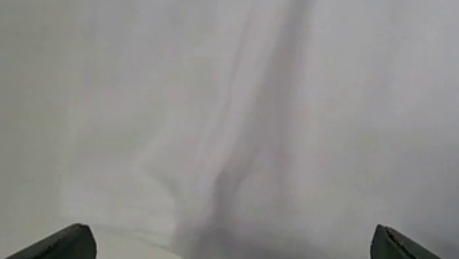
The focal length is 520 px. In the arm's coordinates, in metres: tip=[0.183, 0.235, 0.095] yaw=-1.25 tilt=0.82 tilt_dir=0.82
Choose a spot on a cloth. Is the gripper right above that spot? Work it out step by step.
Cloth: at (325, 37)
Spot straight below the gripper: (330, 188)
Offset right in the picture ≈ -0.004 m
Offset up in the picture ≈ 0.063 m
Picture right, in the arm's axes = (cos(yaw), sin(yaw)) = (cos(-1.25), sin(-1.25)) = (0.315, -0.949)
Picture up, in the arm's axes = (-sin(yaw), cos(yaw)) = (0.949, 0.315)
Move = offset right × picture right + offset up × picture up = -0.004 × (0.315, -0.949) + 0.063 × (0.949, 0.315) = (0.059, 0.024) m
Goal = tip + move = (0.183, 0.235) + (0.059, 0.024) = (0.242, 0.259) m
Distance to move = √(0.059² + 0.024²) = 0.064 m
Lined up (within 0.02 m)? 0.064 ≥ 0.02, so no
